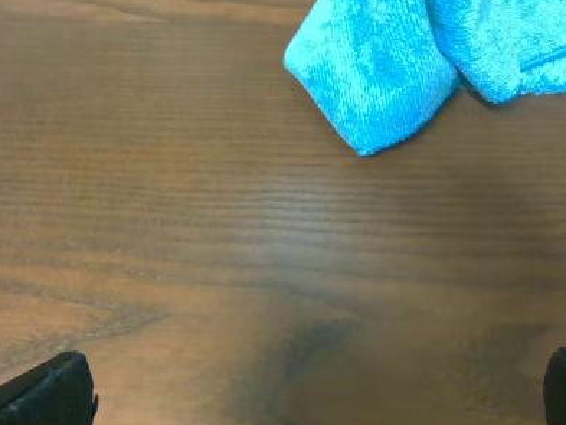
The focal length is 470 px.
To land the fingertips on the blue cloth seen at x=503, y=25, translate the gripper 10.0 cm to the right, 6.1 cm up and 19.3 cm forward.
